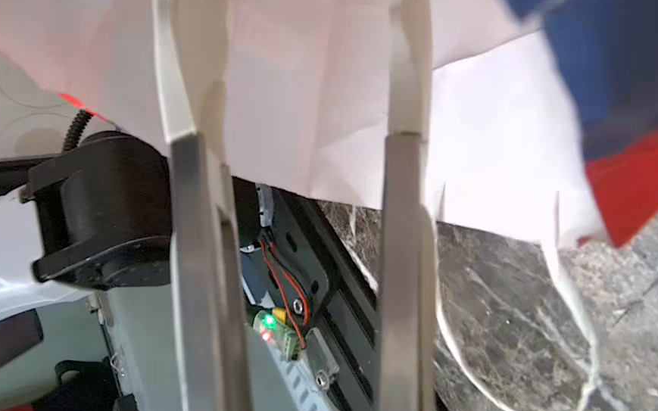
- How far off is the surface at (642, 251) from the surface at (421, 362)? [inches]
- About 6.1 inches.
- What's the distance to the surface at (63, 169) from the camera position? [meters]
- Roughly 0.298 meters from the viewpoint.
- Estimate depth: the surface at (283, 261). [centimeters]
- Somewhere near 36.8 centimeters.
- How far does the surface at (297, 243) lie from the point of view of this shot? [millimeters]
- Somewhere near 353 millimeters.
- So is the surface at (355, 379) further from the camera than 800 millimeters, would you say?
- No.
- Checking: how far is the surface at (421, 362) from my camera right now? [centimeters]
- About 7.9 centimeters.
